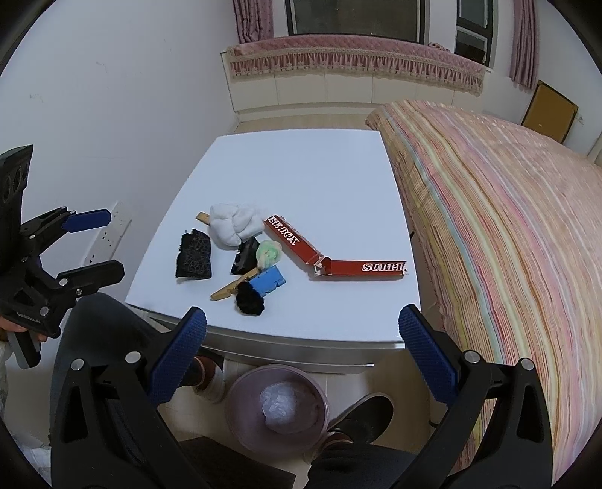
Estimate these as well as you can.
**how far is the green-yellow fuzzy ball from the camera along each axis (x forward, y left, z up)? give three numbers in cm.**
(23.4, 3.3, -1.0)

